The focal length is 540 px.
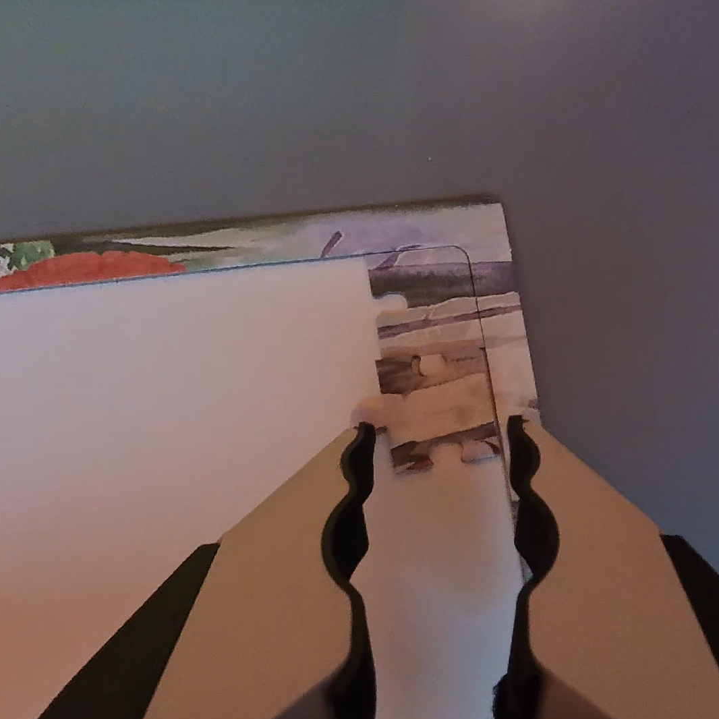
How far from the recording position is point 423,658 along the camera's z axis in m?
0.14

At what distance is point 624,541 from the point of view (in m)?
0.08

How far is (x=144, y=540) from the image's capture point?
6.10 inches

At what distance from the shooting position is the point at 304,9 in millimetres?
213

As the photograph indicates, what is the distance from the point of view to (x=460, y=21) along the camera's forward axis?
0.679 feet

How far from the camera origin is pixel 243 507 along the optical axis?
0.510 ft

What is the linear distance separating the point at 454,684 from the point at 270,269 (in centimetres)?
13.3

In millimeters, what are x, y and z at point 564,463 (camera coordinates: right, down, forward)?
(43, 22, 106)

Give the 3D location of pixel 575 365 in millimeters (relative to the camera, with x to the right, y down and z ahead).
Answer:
(66, 2, 161)

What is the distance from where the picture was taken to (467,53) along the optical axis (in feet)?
0.66

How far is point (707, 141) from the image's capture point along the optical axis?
0.18 meters

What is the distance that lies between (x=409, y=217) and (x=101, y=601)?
143 mm

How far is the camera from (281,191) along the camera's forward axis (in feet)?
0.62

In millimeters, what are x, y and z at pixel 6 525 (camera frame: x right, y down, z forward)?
(-95, 48, 160)
